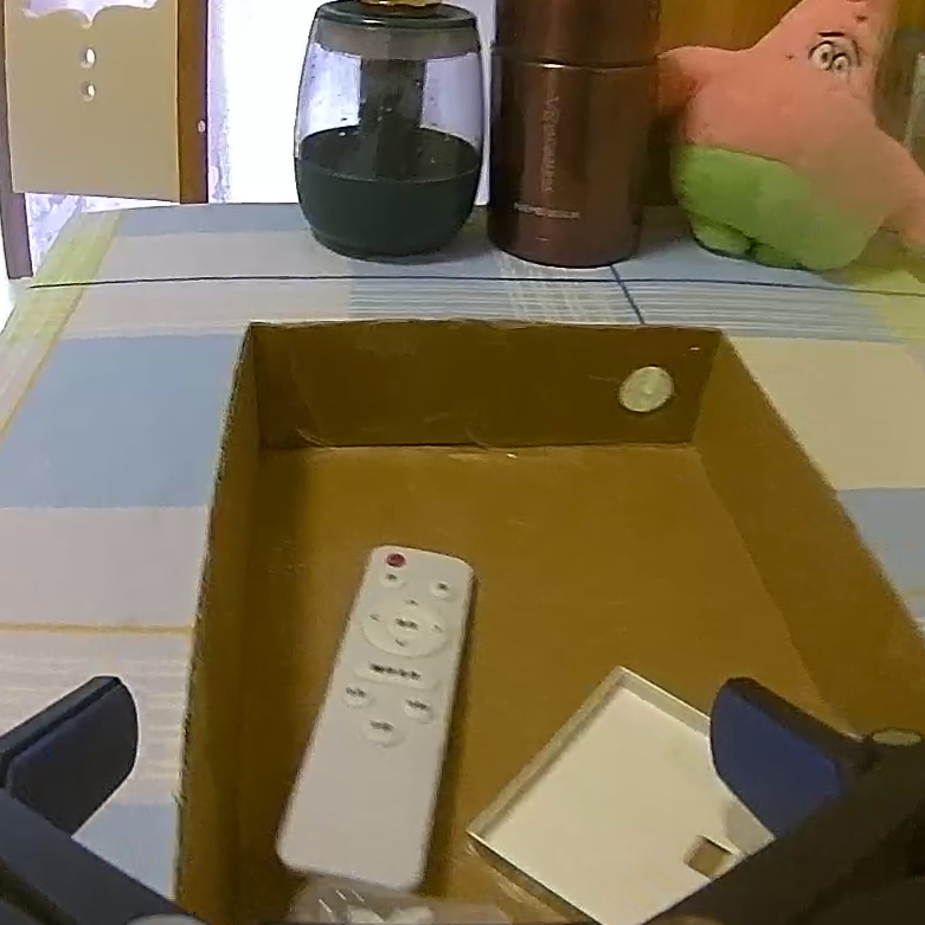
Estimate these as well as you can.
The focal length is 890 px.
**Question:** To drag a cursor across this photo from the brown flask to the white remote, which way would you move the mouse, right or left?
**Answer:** left

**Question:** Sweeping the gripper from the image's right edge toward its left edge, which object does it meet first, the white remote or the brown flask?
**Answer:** the brown flask

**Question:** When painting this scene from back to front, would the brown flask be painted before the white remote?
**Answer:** yes

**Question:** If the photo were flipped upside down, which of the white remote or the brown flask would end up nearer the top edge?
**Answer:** the white remote

